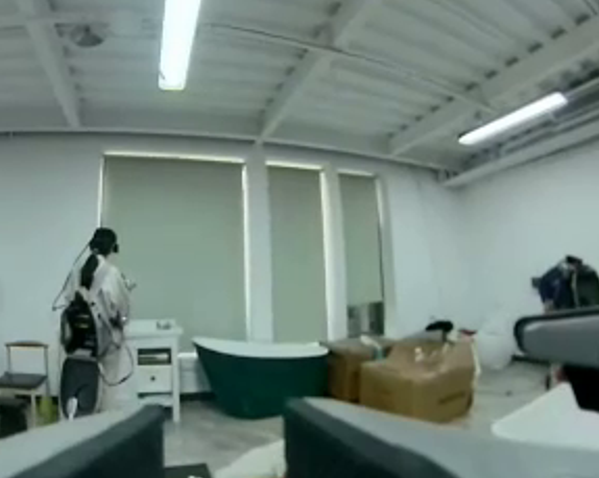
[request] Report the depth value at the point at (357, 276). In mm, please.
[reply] 3827 millimeters
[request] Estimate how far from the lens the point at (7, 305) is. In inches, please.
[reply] 78.2 inches
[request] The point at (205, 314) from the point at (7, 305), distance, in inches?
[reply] 75.3 inches
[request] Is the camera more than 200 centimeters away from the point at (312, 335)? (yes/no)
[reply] yes
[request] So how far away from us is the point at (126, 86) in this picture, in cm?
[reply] 222.0 centimeters
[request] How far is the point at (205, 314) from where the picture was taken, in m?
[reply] 2.948 meters
